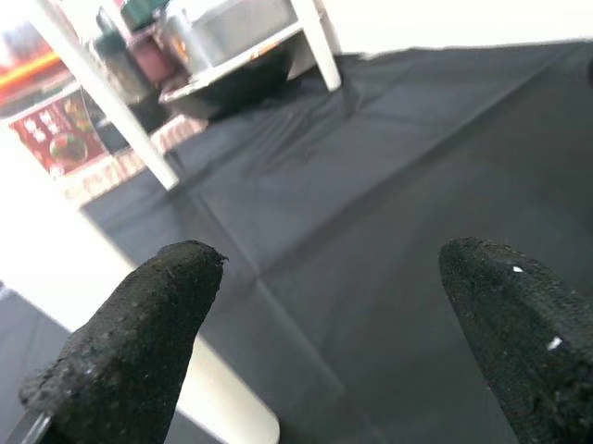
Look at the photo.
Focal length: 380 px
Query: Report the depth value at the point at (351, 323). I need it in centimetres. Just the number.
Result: 26.5
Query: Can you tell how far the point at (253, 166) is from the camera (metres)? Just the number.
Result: 0.607
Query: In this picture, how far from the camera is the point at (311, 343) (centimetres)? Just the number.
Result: 26.4
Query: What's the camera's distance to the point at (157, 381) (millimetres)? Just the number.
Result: 69
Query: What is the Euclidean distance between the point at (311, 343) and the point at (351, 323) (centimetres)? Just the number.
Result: 3.1
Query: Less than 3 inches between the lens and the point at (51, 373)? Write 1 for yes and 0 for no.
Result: 1
